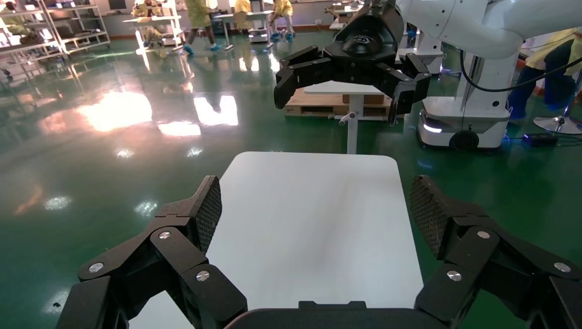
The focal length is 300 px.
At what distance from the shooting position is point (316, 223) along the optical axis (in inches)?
28.60

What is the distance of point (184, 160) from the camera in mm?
2250

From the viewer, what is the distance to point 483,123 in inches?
73.52

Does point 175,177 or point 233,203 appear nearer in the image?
point 233,203

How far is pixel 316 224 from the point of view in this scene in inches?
28.49

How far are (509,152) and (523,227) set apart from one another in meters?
0.79

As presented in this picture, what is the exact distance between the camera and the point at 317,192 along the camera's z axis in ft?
2.71

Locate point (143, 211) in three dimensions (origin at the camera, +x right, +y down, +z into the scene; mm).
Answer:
(-898, 263, 1805)

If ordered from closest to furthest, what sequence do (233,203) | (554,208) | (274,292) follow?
1. (274,292)
2. (233,203)
3. (554,208)

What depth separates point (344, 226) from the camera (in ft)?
2.34

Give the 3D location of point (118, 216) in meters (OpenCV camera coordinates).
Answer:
(-1.032, 0.287, 1.767)

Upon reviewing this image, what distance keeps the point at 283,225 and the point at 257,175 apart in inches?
8.74

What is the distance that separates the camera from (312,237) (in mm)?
688

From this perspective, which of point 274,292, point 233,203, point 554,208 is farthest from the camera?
point 554,208

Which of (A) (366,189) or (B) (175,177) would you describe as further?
(B) (175,177)

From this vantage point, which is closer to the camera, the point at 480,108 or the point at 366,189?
the point at 366,189

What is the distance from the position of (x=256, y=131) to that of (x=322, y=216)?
1927 mm

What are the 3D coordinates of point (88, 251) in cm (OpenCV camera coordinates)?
(-106.7, 43.7, 155.2)

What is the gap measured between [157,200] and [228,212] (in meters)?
1.31

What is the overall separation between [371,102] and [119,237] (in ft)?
6.70

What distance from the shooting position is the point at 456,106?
1966mm

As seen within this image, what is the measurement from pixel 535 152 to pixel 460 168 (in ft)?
2.11

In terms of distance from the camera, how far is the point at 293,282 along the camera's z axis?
1.939 feet
